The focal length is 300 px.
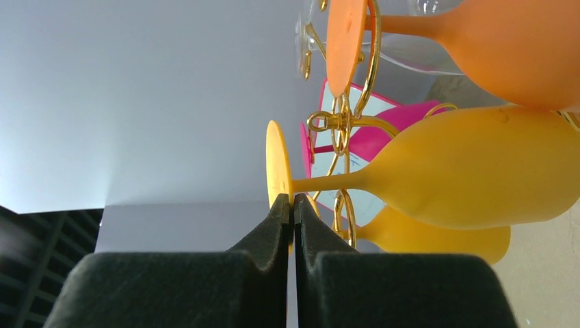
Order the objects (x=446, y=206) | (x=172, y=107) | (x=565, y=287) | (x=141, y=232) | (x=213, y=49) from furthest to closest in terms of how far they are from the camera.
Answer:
(x=141, y=232), (x=172, y=107), (x=213, y=49), (x=565, y=287), (x=446, y=206)

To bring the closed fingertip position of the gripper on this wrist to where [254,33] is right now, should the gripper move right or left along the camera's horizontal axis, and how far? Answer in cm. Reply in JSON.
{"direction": "left", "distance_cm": 7.3}

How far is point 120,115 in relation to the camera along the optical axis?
0.659m

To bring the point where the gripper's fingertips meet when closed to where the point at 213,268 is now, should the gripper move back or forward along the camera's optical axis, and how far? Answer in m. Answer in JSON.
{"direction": "back", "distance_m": 0.116}

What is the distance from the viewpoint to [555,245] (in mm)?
389

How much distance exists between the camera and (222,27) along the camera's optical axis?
1.694 feet

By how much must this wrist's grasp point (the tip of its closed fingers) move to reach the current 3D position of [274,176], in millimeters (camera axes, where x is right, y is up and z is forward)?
(-11, 11, 25)

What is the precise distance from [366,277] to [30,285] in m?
3.002

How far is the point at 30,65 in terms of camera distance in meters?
0.530

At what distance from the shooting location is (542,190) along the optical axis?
6.12 inches

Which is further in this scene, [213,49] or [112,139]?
[112,139]

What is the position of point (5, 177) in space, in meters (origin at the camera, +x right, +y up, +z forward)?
(-0.786, -0.023, 0.797)

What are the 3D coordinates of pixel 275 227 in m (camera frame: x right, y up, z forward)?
(-0.007, -0.019, 0.097)

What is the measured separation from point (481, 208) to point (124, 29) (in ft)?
1.897

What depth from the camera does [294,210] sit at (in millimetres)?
121

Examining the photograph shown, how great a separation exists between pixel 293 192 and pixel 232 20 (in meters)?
0.464

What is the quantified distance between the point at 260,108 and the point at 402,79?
32.3 centimetres

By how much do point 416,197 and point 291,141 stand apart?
2.166ft

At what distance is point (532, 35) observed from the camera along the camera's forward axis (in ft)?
0.453

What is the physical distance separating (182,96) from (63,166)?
437 millimetres

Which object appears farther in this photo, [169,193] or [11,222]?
[11,222]

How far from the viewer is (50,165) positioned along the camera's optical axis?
2.549 ft

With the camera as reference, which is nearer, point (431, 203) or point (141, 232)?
point (431, 203)

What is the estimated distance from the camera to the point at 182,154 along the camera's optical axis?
2.631 feet

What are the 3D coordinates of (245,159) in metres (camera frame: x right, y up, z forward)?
(-0.144, 0.027, 0.852)

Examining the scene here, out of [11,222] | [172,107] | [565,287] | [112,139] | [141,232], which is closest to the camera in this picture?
[565,287]

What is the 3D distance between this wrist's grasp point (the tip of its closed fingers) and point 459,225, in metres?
0.094
